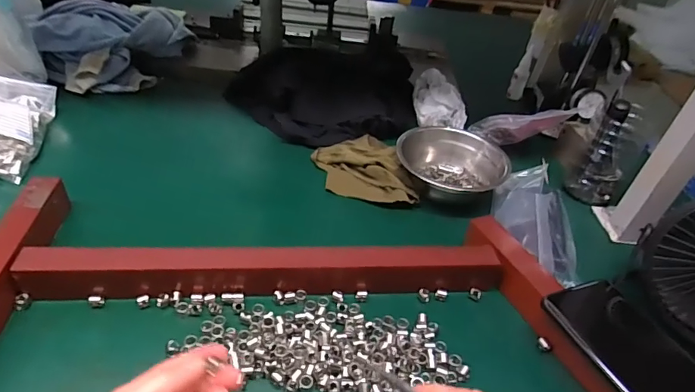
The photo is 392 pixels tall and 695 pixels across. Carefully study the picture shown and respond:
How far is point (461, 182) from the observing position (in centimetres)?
55.2

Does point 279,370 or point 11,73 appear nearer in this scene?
point 279,370

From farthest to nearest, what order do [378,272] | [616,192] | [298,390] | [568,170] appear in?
1. [568,170]
2. [616,192]
3. [378,272]
4. [298,390]

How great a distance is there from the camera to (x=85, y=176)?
1.791 feet

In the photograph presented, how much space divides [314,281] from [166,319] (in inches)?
5.06

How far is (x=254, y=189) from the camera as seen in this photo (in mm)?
607

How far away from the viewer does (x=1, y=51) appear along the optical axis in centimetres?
54.5

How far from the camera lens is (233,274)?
40.1 centimetres

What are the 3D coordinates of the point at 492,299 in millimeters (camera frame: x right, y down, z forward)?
(133, 95, 416)

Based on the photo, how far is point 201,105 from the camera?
660 millimetres

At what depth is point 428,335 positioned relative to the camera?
0.372m

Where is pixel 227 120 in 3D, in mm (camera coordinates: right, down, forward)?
(-170, -107, 644)

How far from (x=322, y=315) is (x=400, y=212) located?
198mm

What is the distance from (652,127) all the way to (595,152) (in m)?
0.060

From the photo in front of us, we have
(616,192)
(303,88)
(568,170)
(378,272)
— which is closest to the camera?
(378,272)

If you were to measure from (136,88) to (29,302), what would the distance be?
1.243 feet

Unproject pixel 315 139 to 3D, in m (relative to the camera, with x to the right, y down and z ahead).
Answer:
(-0.042, -0.073, 0.591)

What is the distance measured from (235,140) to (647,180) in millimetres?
492

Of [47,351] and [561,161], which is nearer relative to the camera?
[47,351]

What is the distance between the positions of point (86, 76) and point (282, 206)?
0.327 meters

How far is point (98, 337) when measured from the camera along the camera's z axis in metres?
0.359

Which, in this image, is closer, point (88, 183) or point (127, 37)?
point (88, 183)

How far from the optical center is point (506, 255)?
0.421m
